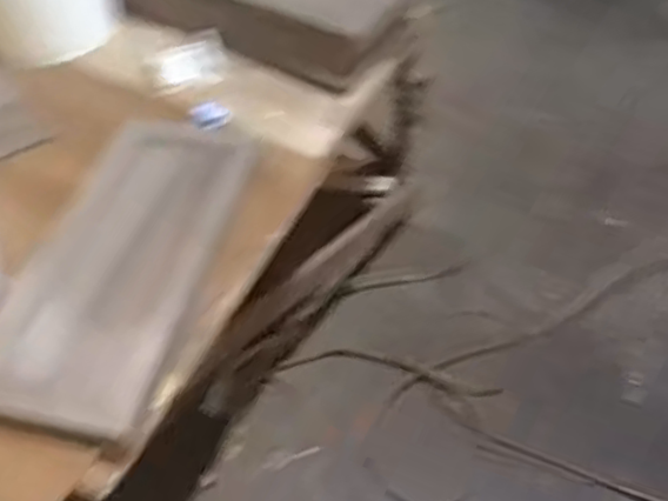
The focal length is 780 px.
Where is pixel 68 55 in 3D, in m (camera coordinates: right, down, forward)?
(-0.497, -0.364, 1.464)

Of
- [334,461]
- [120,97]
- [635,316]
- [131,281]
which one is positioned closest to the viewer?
[131,281]

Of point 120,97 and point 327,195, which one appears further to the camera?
point 327,195

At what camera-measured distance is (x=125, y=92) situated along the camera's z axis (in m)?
1.302

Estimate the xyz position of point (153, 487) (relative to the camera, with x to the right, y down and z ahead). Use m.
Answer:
(-0.339, 0.445, 1.466)

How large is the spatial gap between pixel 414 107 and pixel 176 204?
33.85 inches

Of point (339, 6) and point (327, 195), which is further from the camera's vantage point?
point (327, 195)

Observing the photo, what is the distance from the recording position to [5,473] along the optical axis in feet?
2.914

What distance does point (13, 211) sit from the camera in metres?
1.251

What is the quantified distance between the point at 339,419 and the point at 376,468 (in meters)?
0.129

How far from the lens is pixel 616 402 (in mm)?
1652

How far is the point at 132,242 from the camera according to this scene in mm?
1023

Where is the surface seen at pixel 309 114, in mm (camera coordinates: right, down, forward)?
(-41, -228, 1311)

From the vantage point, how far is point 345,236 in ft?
6.000

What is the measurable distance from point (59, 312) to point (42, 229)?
364 mm

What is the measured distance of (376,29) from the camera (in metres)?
1.424

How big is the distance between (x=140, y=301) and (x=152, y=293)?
0.019 m

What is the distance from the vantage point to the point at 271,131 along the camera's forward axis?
1.318m

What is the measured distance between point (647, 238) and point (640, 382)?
0.445 m

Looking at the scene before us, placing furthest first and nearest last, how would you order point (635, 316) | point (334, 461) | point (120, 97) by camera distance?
point (635, 316) > point (334, 461) > point (120, 97)

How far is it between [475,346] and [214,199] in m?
0.838

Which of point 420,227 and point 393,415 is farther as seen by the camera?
point 420,227

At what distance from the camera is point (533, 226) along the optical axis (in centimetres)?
196.0
